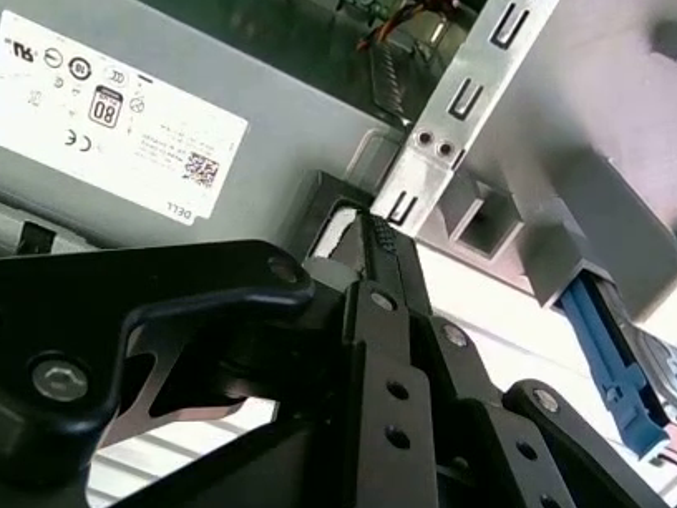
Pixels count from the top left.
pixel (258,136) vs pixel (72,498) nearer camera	Pixel (72,498)
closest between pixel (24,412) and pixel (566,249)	Pixel (24,412)
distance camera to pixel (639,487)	4.0 in
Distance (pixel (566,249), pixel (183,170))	9.4 in
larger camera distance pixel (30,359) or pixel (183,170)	Pixel (183,170)
